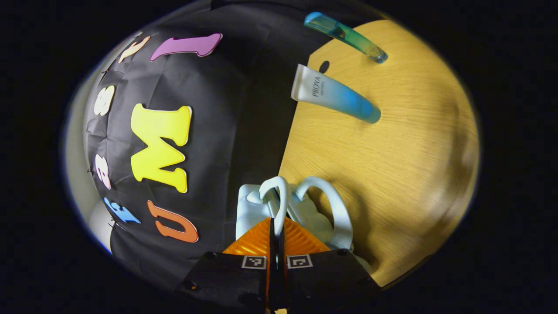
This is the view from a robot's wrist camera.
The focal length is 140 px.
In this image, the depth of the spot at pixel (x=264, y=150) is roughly 442 mm.
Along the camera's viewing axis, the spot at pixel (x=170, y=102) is 315 mm out.
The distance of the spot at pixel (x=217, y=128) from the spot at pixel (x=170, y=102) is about 207 mm.
